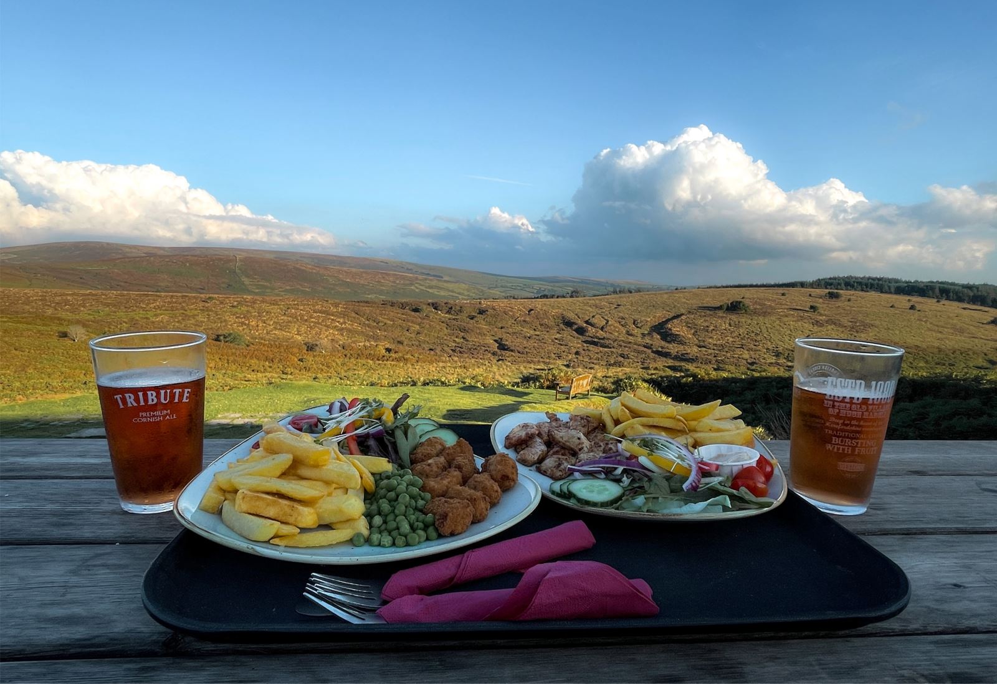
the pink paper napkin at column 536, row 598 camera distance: 0.344 m
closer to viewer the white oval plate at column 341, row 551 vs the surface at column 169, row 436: The white oval plate at column 341, row 551
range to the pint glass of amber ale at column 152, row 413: 0.516 m
